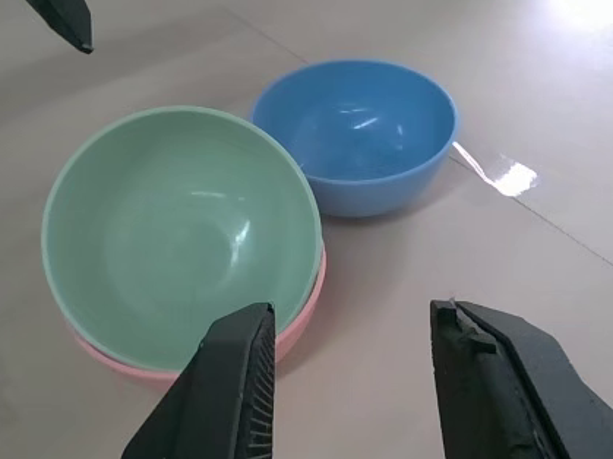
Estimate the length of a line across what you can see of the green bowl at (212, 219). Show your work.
Actual span ≈ 12.6 cm
Edges: (48, 283), (306, 184)
Span in pixels = √((306 − 48)² + (283 − 184)²) = 276 px
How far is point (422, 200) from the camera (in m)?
0.385
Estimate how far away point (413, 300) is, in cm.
33.3
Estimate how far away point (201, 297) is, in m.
0.291
